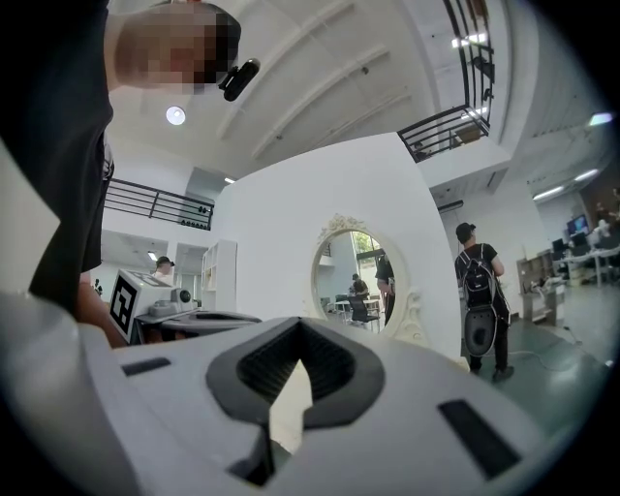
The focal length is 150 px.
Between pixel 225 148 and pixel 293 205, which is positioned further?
pixel 225 148

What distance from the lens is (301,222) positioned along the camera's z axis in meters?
1.079

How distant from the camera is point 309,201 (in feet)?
3.500

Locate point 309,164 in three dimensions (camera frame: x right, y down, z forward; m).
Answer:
(0.014, -0.716, 1.160)

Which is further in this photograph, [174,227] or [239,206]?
[174,227]

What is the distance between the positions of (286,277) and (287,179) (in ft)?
3.027

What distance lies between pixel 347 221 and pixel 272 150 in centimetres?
505.6

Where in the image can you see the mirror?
(363, 282)

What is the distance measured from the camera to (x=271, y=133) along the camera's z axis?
3971mm

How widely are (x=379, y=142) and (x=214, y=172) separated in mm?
5157

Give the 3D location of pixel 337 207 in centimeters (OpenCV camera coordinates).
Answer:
(18.4, -24.6, 88.0)

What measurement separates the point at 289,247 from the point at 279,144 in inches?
186.21

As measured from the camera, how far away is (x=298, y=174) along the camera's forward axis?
48.32 inches

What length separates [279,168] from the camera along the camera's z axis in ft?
4.920

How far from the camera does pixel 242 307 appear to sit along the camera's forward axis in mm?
1511

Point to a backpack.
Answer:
[479,291]

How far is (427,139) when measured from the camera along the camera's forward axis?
212.6 centimetres

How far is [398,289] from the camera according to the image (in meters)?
0.552

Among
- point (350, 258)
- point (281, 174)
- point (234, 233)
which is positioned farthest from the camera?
point (234, 233)
